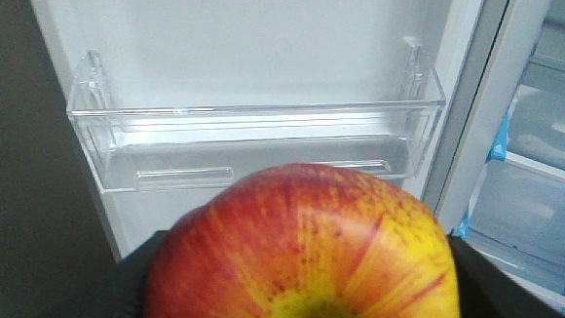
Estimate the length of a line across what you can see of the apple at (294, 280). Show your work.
Physical span ≈ 5.9 cm
Endpoints: (148, 280), (456, 280)
Span in pixels = 456 − 148 = 308 px
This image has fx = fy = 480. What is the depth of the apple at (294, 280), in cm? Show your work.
Distance from the camera = focal length × physical span / span in pixels = 480 × 5.9 / 308 = 9.2 cm
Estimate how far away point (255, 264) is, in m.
0.084
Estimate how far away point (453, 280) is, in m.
0.093
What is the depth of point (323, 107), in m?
0.438
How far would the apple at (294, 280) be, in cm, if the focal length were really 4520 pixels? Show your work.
Distance from the camera = focal length × physical span / span in pixels = 4520 × 5.9 / 308 = 86.6 cm
